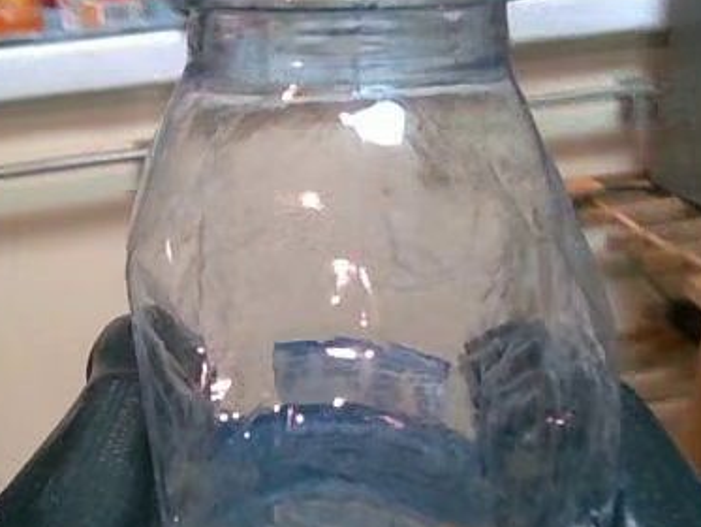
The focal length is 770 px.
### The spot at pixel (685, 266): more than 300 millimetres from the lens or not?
Yes

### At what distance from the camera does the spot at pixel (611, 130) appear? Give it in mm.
About 722 millimetres

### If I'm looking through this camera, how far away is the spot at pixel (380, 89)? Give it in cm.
About 7.2 centimetres

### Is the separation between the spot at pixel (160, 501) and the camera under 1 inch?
No

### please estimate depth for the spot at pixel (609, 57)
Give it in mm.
About 690 millimetres

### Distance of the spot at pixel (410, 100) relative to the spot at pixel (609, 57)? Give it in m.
About 0.674 metres

